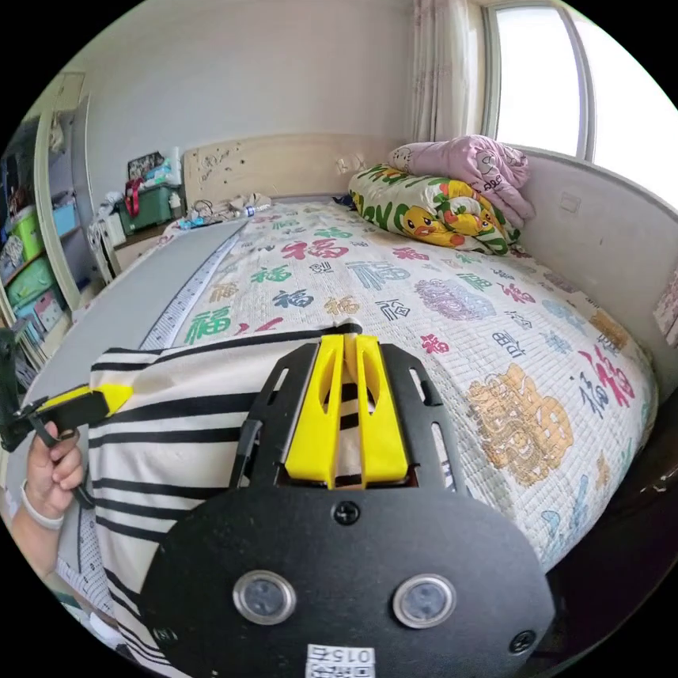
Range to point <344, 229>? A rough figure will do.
0.89 meters
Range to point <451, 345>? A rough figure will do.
0.34 meters
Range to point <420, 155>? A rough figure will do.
0.83 meters
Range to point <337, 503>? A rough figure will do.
0.05 meters
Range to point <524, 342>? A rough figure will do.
0.36 meters
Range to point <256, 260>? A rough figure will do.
0.62 meters
